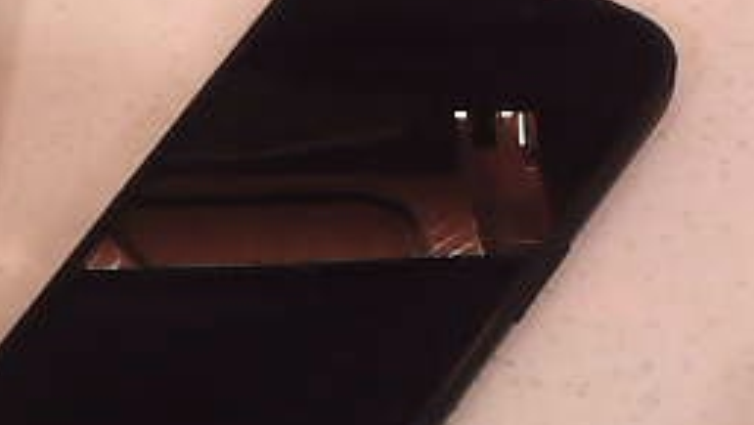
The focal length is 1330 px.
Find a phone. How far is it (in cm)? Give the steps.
Pixel: (291, 315)
Opposite edges: (131, 178), (451, 411)
Size in pixels = √((451 - 131)² + (411 - 178)²) = 396 px
Real size ≈ 8.1 cm
Distance = focal length · real size / size in pixels = 1330 · 8.1 / 396 = 27.2 cm
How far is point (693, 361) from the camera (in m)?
0.244
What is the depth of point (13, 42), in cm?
31.1
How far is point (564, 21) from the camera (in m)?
0.267
